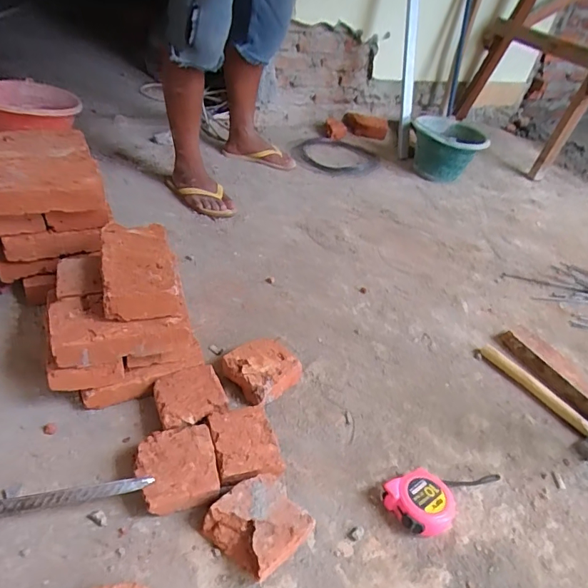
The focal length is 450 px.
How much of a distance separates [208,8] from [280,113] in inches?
30.16

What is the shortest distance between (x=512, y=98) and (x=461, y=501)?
1604mm

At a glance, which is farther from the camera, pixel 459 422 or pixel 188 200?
pixel 188 200

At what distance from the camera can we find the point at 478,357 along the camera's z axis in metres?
0.891

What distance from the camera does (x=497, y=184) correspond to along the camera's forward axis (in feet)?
4.673

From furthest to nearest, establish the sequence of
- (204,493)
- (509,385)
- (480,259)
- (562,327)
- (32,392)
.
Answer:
(480,259) > (562,327) > (509,385) > (32,392) > (204,493)

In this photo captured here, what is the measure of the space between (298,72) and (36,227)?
93.1 centimetres

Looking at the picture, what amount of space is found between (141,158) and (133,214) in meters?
0.350

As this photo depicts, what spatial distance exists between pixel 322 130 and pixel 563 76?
0.993 m

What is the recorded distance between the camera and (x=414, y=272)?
3.527ft

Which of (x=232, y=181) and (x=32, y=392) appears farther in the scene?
(x=232, y=181)

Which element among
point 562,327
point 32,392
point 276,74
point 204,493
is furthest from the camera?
point 276,74

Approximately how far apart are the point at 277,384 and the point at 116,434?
256mm

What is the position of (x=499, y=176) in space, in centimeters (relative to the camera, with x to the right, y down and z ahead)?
(67.3, -38.4, 146.8)

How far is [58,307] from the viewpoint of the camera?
65.5 cm

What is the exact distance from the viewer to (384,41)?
134.0 centimetres

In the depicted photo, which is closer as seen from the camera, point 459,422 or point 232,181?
point 459,422

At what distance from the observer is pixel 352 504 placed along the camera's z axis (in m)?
0.658

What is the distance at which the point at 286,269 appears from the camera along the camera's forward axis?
3.354ft

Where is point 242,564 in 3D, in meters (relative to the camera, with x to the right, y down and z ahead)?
(-0.065, 0.343, 0.569)

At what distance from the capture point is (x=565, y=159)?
1.622 meters

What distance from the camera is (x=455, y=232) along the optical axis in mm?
1215

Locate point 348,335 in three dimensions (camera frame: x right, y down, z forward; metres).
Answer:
(0.110, 0.082, 0.902)
